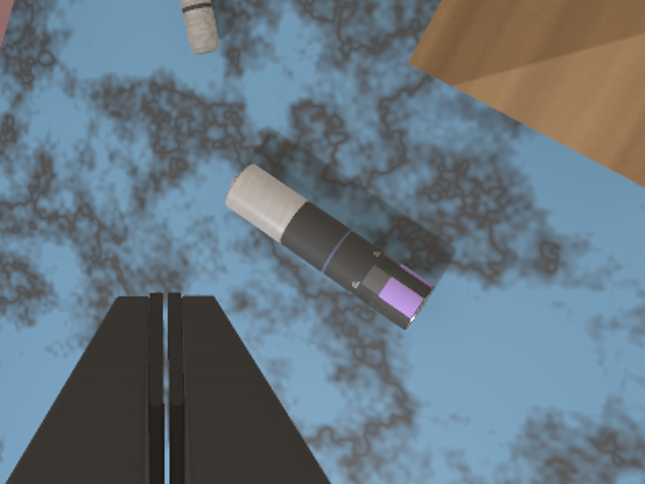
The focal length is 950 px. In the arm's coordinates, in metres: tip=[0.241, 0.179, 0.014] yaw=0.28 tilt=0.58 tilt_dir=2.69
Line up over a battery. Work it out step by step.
Battery: at (329, 246)
Where the gripper would land: (311, 253)
Error right in the image ≈ 0.003 m
Error up in the image ≈ 0.001 m
Image right, in the arm's axes = (cos(yaw), sin(yaw)) = (cos(0.28), sin(0.28)) = (0.961, 0.276)
Image up, in the arm's axes = (-sin(yaw), cos(yaw)) = (-0.276, 0.961)
Move = error right * image right + error up * image up = 0.003 * (0.961, 0.276) + 0.001 * (-0.276, 0.961) = (0.003, 0.002) m
New position = tip + move = (0.241, 0.179) + (0.003, 0.002) = (0.244, 0.181) m
Distance to move = sqrt(0.003^2 + 0.002^2) = 0.004 m
Already lined up (within 0.02 m)? 0.004 < 0.02, so yes
